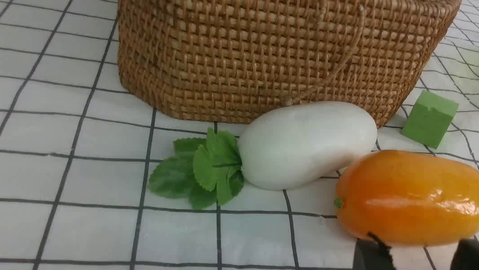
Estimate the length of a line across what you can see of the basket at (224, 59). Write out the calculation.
Actual size ≈ 25.6 cm
Opposite edges: (118, 63), (425, 63)
Apparent size = 425 − 118 = 307 px
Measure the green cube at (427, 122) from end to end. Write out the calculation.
Actual size ≈ 4.7 cm
Opposite edges: (418, 142), (441, 96)
Apparent size = √((441 − 418)² + (142 − 96)²) = 51 px
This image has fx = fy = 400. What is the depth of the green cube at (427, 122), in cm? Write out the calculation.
Distance from the camera = focal length × actual size ÷ apparent size = 400 × 4.7 ÷ 51 = 36.9 cm
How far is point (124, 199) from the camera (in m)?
0.259
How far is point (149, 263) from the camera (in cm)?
23.0
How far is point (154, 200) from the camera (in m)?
0.263
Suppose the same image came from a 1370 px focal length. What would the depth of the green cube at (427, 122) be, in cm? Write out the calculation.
Distance from the camera = focal length × actual size ÷ apparent size = 1370 × 4.7 ÷ 51 = 126.3 cm
